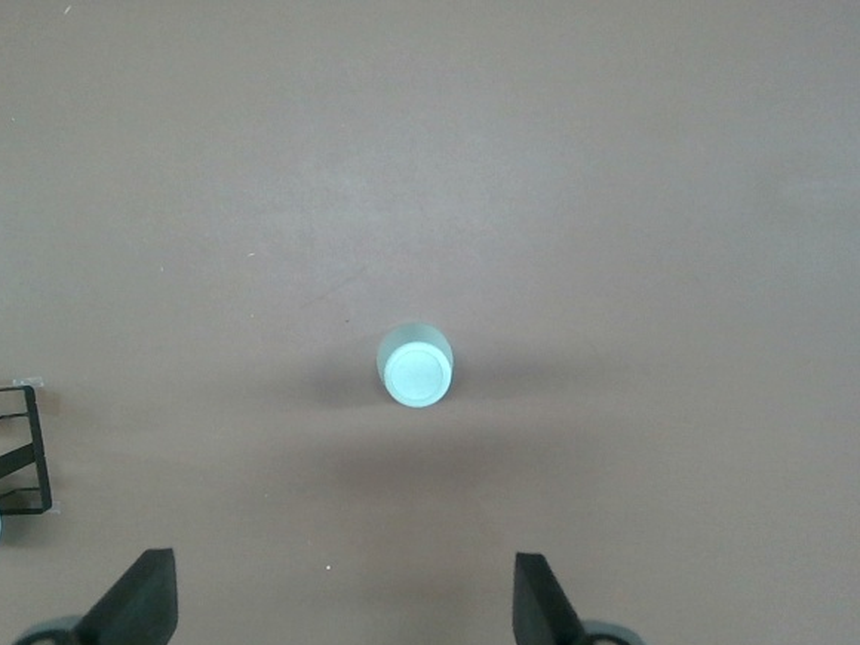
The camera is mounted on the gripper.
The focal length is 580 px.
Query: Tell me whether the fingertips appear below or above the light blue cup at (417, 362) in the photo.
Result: below
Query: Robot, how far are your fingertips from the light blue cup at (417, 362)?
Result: 324 millimeters
